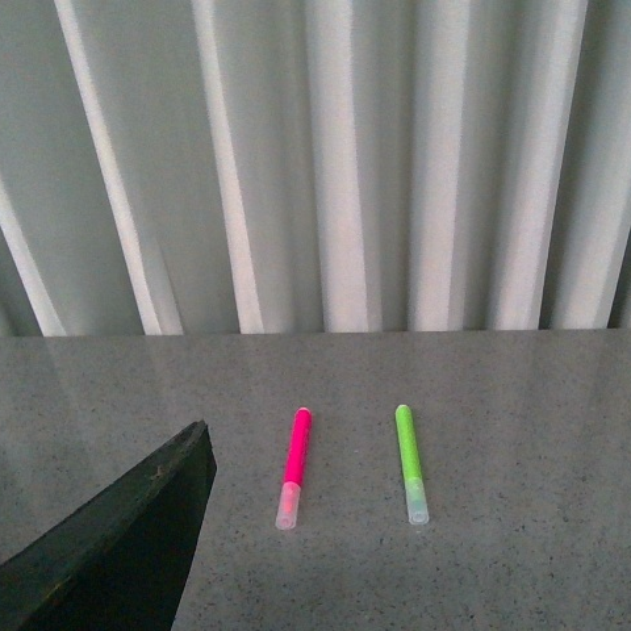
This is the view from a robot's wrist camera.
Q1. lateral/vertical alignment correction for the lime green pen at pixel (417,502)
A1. Right by 2.5 cm, then down by 26.7 cm

